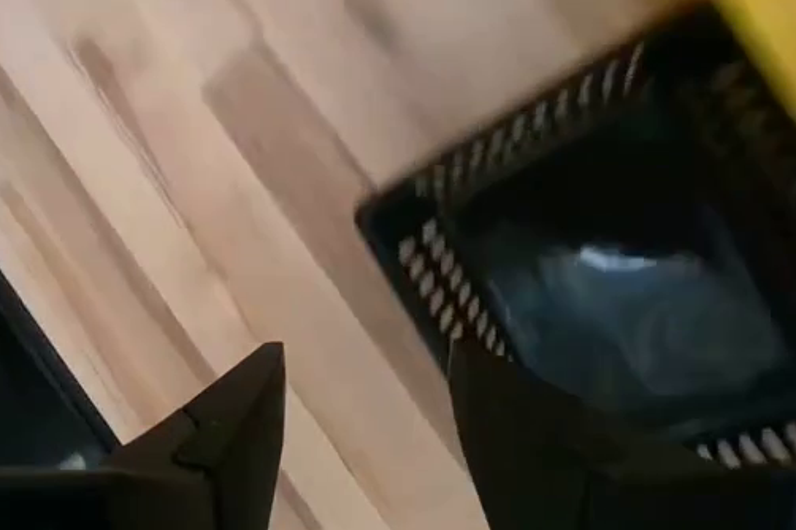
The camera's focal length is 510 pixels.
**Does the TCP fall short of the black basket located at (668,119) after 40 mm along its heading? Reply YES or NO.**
YES

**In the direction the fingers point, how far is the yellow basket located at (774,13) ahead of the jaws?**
81 mm

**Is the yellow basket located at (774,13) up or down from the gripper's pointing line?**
up

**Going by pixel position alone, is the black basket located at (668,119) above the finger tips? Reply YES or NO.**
YES

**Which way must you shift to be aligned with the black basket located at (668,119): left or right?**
right

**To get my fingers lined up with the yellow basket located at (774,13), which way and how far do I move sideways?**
130 mm to the right

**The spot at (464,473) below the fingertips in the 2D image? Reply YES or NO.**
YES

